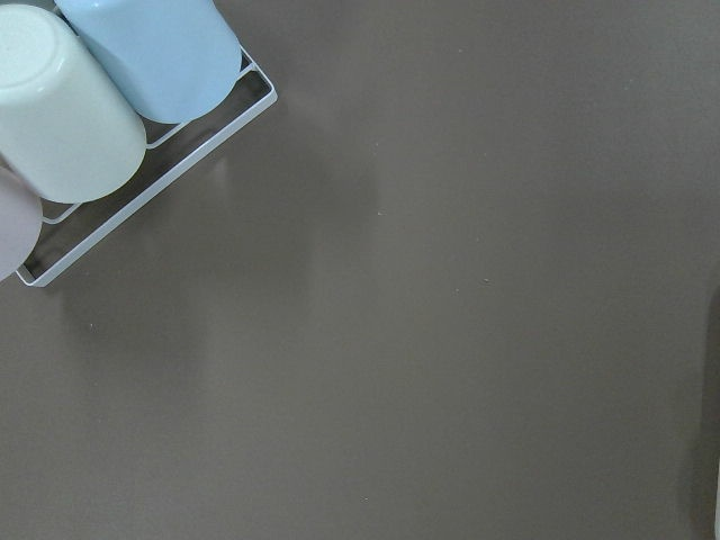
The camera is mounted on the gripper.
far object the cups @ column 68, row 113 vs the point at column 170, row 113: The point at column 170, row 113
far object the point at column 28, row 73 vs the point at column 227, row 425: The point at column 227, row 425
the point at column 464, row 344 camera distance: 36.7 cm
3D distance between the point at column 464, row 344 and the cups @ column 68, row 113: 27.4 cm
camera range to the point at column 147, row 470: 36.4 cm
the point at column 378, row 209 ↔ the point at column 118, row 349 distance: 21.1 cm
the point at column 170, row 113 → the point at column 227, row 425 length: 21.0 cm
